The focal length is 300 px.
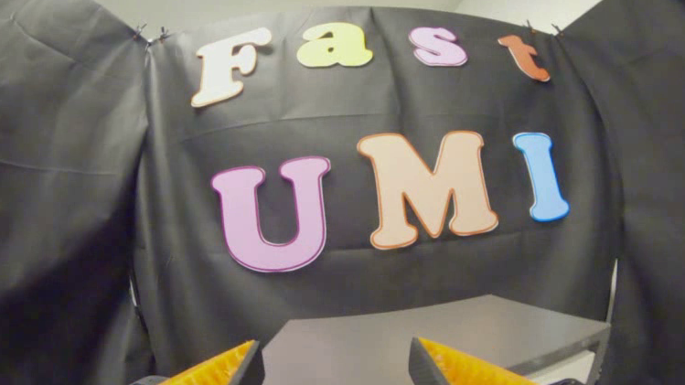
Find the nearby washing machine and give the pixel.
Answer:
(441, 337)

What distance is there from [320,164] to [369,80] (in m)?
0.247

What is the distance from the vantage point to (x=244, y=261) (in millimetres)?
523

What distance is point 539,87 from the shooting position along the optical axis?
0.660m

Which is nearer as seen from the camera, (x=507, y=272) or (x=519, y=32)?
(x=507, y=272)

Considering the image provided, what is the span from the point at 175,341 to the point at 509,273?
71.6 centimetres

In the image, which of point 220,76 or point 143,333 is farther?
point 220,76

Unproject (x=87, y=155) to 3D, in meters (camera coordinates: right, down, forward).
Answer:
(-0.563, -0.114, 0.482)

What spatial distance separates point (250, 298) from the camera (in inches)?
20.16

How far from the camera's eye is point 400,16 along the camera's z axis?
680 mm

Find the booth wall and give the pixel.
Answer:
(21, 182)

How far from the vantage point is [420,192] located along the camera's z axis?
1.752 ft

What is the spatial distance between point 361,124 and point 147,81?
566 mm

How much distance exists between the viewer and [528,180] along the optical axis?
0.580 meters

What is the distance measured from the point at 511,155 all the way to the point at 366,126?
329 mm

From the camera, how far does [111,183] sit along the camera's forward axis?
525 millimetres

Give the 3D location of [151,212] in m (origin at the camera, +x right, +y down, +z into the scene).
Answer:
(-0.405, 0.039, 0.543)

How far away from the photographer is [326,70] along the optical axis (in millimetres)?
617
